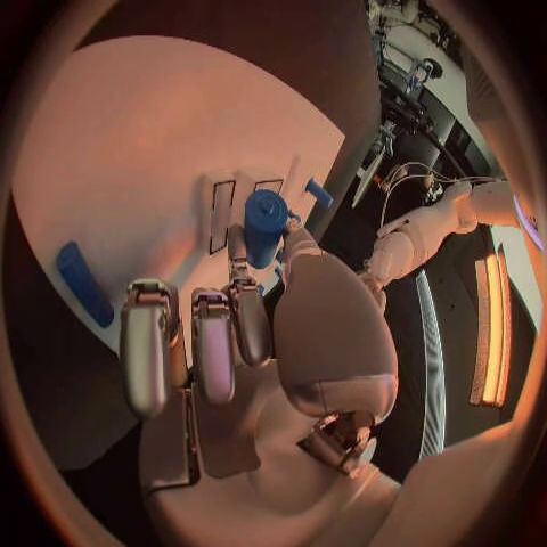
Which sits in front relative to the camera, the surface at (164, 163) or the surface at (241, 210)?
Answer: The surface at (164, 163).
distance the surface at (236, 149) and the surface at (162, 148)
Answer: 6 cm.
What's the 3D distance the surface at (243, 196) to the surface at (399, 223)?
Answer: 41 cm.
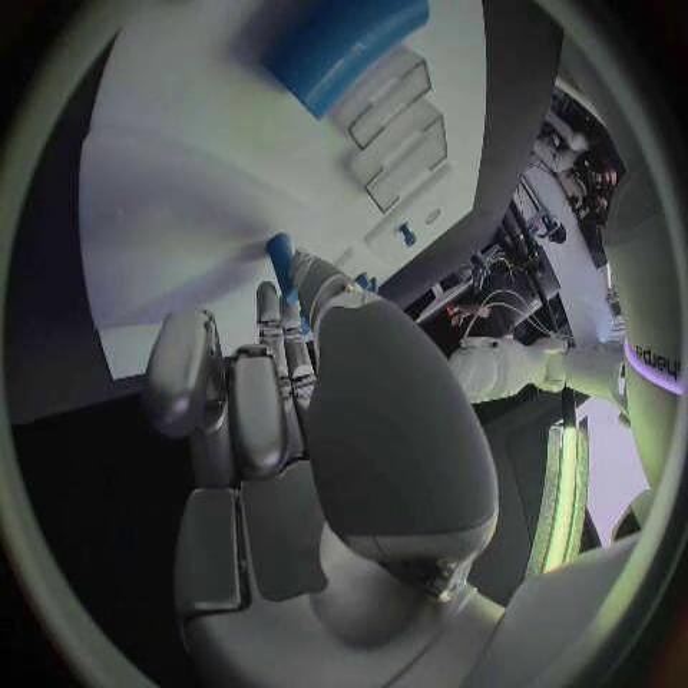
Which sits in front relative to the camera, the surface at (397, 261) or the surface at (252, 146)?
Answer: The surface at (252, 146).
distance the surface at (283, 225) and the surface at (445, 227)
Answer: 26 cm.
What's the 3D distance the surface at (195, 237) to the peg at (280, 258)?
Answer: 6 cm.
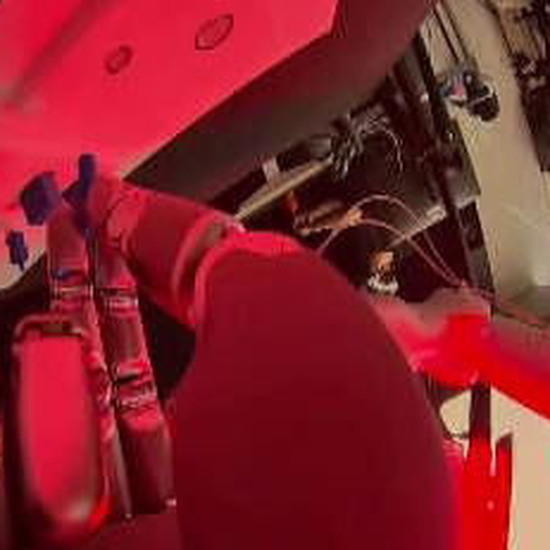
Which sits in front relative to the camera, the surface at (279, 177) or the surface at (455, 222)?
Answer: The surface at (455, 222).
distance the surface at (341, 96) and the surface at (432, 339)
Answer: 32 cm.
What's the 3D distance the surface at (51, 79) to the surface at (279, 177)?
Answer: 153 cm.
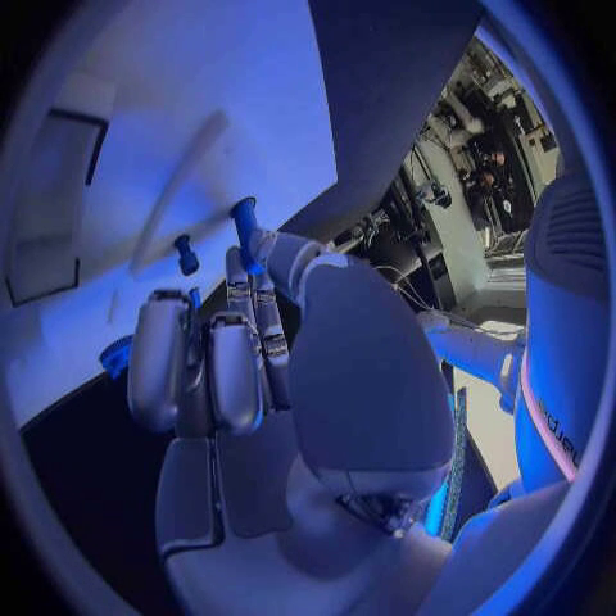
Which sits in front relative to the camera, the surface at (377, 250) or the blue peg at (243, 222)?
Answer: The blue peg at (243, 222).
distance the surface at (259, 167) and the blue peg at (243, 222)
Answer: 3 cm.
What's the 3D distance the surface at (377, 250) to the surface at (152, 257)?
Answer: 151 cm.
